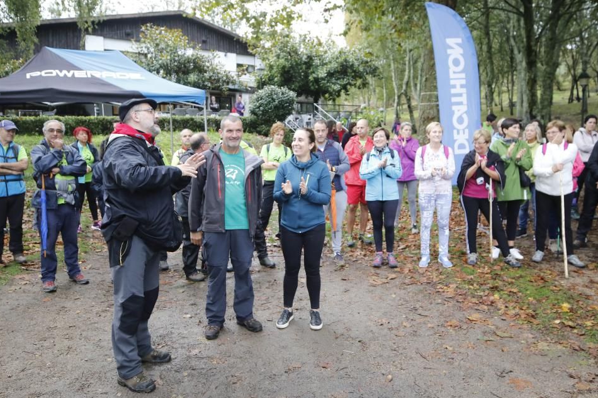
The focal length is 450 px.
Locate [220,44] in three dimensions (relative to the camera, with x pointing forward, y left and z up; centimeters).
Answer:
(3392, 593, 1168)

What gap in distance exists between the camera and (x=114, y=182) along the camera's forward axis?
3.54 metres

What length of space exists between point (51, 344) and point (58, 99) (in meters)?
5.51

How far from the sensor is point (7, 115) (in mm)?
21933

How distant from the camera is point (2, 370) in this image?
403 centimetres

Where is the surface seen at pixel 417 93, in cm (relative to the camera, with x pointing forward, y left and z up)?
(3710, -985, 877)

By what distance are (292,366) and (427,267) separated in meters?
3.52

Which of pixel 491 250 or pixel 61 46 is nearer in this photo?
pixel 491 250

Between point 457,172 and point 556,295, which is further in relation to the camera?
point 457,172

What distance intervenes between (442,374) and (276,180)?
8.03 ft

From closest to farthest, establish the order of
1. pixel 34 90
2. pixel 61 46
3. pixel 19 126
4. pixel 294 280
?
pixel 294 280, pixel 34 90, pixel 19 126, pixel 61 46

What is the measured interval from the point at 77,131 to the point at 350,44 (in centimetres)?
2922

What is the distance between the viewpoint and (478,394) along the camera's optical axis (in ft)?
11.8

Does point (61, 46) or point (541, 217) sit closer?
point (541, 217)

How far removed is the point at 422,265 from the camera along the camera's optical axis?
22.7 ft

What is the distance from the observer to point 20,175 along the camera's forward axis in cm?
688

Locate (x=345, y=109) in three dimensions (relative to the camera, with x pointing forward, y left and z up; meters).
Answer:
(27.79, -2.92, 5.59)

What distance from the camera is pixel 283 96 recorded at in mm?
21784

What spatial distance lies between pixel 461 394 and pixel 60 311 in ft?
15.1

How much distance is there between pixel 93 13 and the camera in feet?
47.5

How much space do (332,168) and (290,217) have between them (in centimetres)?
241

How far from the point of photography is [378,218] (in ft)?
22.8

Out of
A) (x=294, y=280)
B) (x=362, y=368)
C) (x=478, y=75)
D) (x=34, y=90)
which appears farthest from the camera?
(x=478, y=75)
